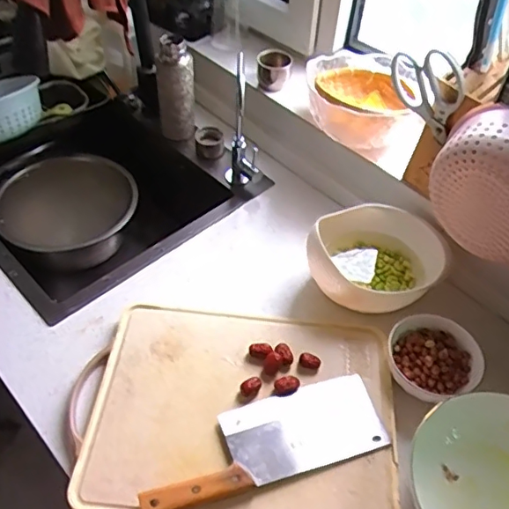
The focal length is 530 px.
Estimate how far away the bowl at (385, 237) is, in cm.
77.1
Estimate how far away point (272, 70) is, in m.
0.964
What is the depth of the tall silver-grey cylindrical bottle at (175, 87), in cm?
98.0
